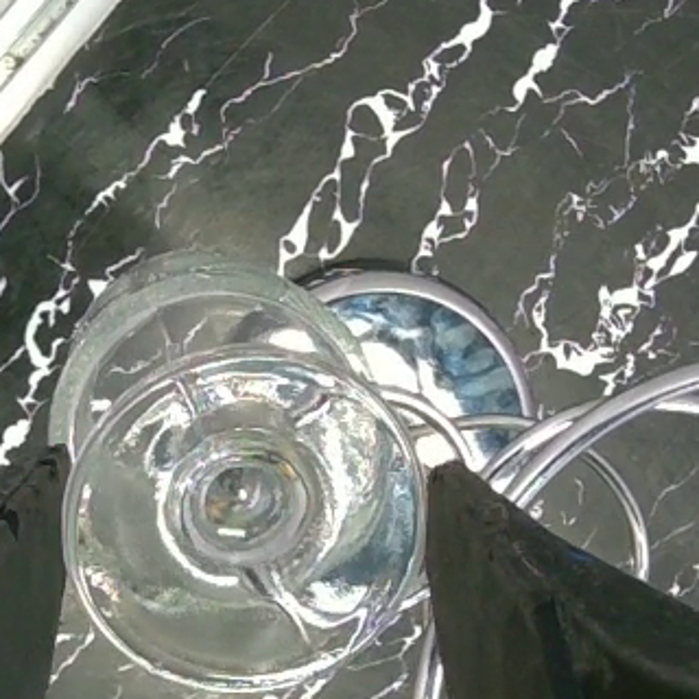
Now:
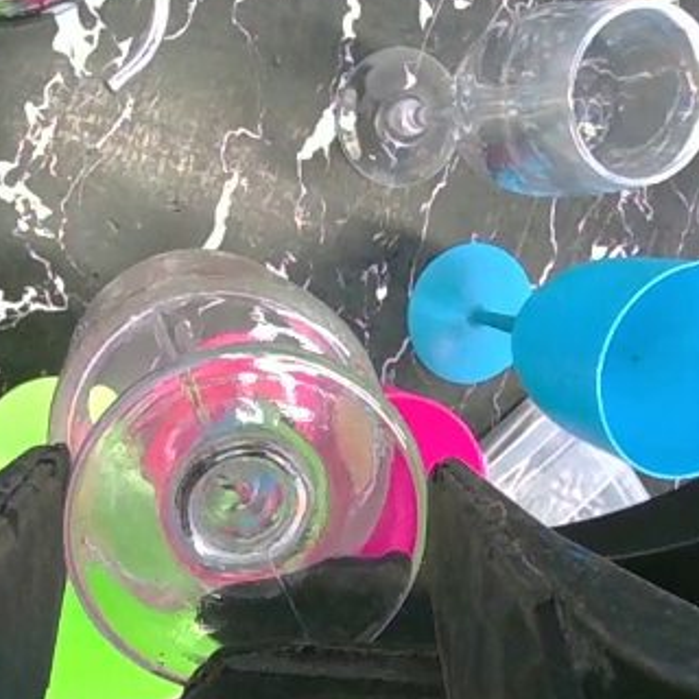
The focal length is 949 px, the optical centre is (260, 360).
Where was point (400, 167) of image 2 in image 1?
out of view
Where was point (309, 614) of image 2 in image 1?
moved
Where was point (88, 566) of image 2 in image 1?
moved
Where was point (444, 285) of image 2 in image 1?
out of view
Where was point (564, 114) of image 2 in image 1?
out of view
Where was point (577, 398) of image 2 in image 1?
out of view
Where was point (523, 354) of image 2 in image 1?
out of view
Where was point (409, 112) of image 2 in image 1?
out of view
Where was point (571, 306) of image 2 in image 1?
out of view
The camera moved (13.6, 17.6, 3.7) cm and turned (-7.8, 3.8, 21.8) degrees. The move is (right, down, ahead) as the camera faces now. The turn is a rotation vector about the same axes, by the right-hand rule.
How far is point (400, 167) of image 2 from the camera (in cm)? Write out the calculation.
Same point in image 1: out of view, so can't triangulate
Estimated depth ≈ 47.2 cm
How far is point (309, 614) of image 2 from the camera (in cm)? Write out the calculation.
Same point in image 1: it moved, so can't triangulate
Estimated depth ≈ 14.5 cm
